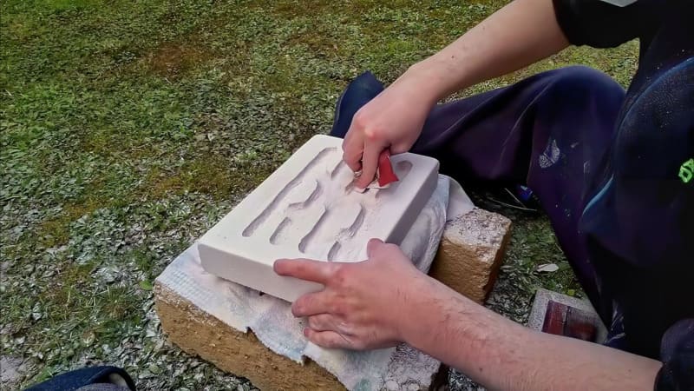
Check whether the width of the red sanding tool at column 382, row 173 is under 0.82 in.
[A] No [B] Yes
A
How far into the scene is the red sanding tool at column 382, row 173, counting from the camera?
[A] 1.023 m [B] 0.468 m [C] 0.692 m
A
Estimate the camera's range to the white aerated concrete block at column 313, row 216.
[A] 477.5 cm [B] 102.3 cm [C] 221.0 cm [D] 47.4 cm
B
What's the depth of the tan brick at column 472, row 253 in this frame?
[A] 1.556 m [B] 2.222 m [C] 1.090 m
C
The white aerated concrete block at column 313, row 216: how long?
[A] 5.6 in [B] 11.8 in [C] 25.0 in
B
